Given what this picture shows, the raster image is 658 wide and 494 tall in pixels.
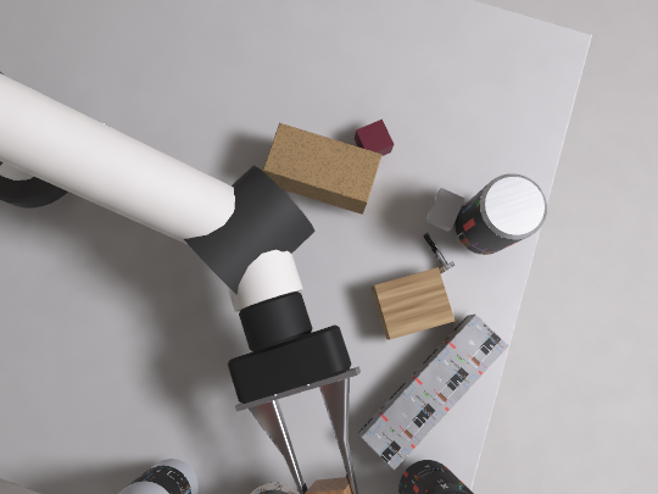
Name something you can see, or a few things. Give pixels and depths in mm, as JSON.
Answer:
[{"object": "cube", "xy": [374, 138], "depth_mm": 734}, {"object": "block", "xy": [412, 304], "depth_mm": 702}, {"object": "can", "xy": [501, 215], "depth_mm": 633}]

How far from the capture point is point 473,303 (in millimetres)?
743

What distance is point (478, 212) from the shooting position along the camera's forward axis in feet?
2.12

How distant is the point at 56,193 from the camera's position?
0.73m

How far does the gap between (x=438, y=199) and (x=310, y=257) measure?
0.16 meters

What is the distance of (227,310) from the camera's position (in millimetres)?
735

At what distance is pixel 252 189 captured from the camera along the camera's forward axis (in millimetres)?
601

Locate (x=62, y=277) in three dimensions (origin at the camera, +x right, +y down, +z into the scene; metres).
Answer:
(-0.304, 0.035, 0.736)

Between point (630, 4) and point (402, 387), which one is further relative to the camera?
point (630, 4)

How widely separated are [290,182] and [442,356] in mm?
248

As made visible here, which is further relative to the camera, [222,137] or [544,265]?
[544,265]

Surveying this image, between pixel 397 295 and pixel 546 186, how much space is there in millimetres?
228

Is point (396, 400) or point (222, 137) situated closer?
point (396, 400)

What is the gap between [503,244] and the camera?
0.67m

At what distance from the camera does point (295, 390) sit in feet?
2.00

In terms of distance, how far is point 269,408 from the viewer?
0.62 meters

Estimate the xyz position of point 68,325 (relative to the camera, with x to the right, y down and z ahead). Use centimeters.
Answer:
(-29.3, 8.8, 72.9)

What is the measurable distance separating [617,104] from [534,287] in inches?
20.50
